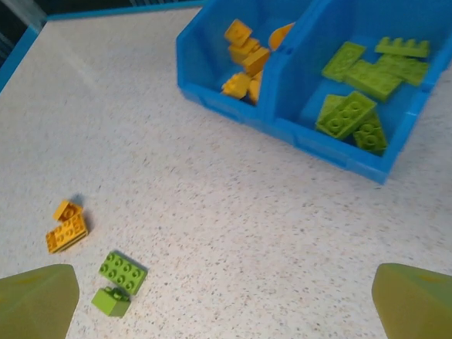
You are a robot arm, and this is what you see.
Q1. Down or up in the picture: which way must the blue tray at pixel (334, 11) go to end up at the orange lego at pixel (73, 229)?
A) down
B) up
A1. A

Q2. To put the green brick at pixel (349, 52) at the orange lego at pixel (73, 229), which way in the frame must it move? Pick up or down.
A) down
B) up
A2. A

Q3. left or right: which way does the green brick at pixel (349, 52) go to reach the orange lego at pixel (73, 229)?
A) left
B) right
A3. A

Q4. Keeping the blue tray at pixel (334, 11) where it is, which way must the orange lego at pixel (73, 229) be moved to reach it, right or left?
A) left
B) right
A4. B

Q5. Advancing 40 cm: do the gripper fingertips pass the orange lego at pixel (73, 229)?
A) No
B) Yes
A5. B

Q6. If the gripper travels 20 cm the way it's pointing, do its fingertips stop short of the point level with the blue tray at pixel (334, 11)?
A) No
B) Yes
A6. B

